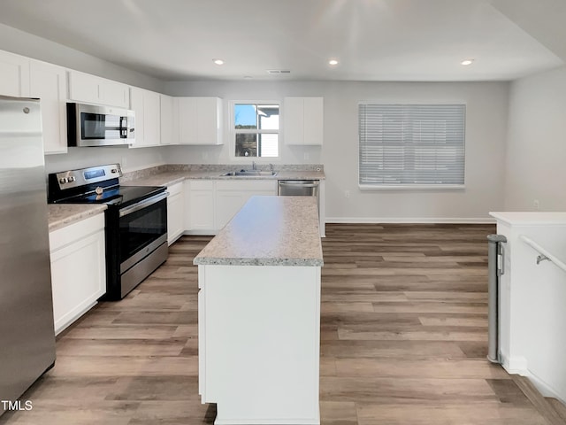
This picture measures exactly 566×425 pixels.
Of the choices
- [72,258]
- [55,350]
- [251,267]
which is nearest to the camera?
[251,267]

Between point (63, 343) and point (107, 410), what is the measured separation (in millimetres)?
997

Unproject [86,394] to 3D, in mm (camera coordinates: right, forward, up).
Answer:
(-1067, 2600, -985)

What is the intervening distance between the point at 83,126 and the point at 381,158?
506 centimetres

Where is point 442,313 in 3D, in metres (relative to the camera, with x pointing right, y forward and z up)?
(1.27, 3.83, -0.81)

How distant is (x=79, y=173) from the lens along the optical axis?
4.57 metres

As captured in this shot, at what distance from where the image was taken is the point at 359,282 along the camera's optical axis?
4.70 meters

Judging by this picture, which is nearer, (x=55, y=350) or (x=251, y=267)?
(x=251, y=267)

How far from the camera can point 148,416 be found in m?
2.39

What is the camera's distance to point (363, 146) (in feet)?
25.7

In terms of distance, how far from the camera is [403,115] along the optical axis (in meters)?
7.79

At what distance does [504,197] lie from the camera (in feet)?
25.7

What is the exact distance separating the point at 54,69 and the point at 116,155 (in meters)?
2.10

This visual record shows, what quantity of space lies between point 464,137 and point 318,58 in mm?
3529

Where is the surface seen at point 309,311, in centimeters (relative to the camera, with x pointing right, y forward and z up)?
(12, 220, -45)

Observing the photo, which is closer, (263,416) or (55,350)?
(263,416)

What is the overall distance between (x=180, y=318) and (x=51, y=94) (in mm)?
1985

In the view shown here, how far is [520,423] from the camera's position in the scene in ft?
7.67

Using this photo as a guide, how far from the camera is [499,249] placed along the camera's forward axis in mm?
2910

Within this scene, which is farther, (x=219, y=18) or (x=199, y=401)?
(x=219, y=18)

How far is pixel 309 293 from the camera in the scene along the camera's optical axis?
2188 mm

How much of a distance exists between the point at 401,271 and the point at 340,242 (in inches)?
60.6

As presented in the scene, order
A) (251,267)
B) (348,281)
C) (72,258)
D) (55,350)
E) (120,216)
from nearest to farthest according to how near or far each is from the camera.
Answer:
(251,267) → (55,350) → (72,258) → (120,216) → (348,281)
